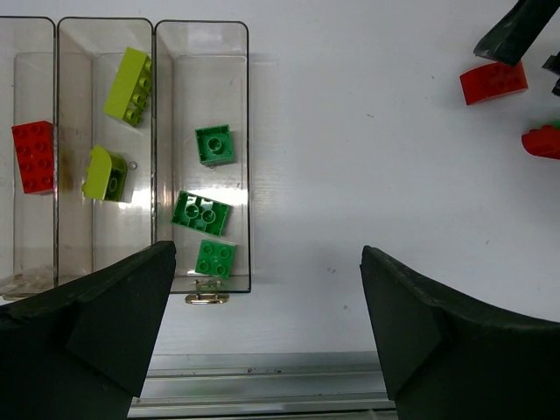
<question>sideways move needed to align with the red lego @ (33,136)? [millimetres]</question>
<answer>221 mm to the left or so.</answer>
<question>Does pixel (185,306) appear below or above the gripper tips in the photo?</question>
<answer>Pixel (185,306) appears below the gripper tips in the photo.</answer>
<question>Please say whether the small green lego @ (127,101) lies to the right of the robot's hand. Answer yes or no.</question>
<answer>no</answer>
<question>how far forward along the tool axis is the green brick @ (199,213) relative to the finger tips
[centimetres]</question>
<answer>That'd be 11.8 cm.</answer>
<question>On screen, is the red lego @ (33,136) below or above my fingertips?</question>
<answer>In the photo, the red lego @ (33,136) is above the fingertips.</answer>
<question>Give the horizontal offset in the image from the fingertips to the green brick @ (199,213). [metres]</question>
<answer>Estimate: 0.069 m to the left.</answer>
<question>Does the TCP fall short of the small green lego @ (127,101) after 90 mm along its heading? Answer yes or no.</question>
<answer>yes</answer>
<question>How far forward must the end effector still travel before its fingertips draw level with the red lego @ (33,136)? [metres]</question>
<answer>Around 0.169 m to go.</answer>
